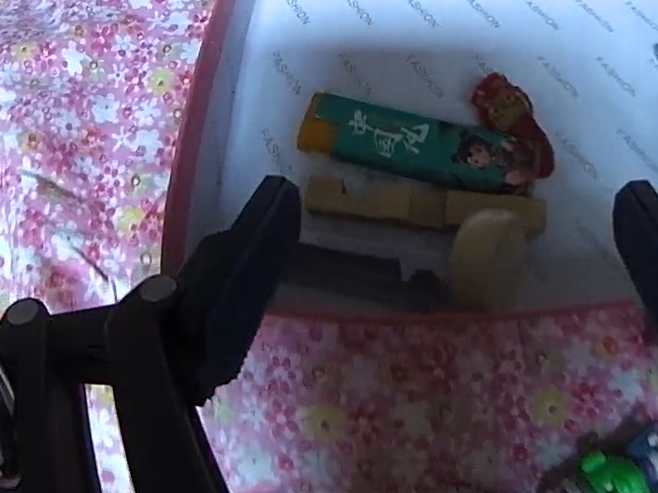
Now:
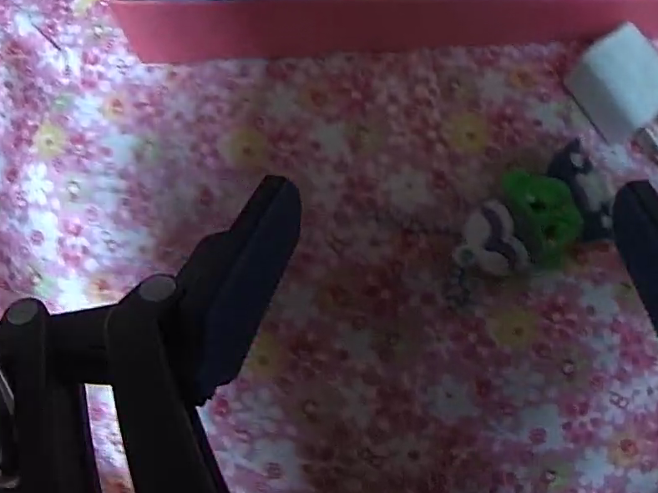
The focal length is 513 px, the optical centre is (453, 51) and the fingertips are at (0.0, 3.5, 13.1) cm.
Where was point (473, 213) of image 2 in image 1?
[550, 492]
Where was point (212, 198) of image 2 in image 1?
[291, 464]
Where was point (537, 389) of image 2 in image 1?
out of view
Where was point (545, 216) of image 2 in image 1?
out of view
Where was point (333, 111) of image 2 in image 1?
[415, 387]
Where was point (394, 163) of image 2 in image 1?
[476, 440]
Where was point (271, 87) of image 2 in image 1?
[348, 358]
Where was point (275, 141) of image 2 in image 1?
[354, 417]
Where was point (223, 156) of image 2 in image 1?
[301, 429]
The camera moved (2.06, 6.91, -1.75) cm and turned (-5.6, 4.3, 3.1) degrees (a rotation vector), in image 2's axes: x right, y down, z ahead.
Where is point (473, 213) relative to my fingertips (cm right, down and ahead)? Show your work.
Same point in image 1: (550, 492)
Lens distortion: too large to triangulate
Estimated depth ≈ 13.0 cm
Right of the camera ≈ 0.5 cm
Down from the camera ≈ 4.3 cm
From the fingertips = (right, down, depth) − fingertips = (0.5, 4.3, 13.0) − (0.0, 3.5, 13.1) = (0.5, 0.8, -0.1) cm
Would the fingertips close on that exact spot? yes
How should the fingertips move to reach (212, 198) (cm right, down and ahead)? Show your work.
Same point in image 1: (291, 464)
Lens distortion: too large to triangulate
Estimated depth ≈ 13.2 cm
Right of the camera ≈ -6.9 cm
Down from the camera ≈ 4.2 cm
From the fingertips = (right, down, depth) − fingertips = (-6.9, 4.2, 13.2) − (0.0, 3.5, 13.1) = (-6.9, 0.7, 0.1) cm
Would the fingertips close on that exact spot? no
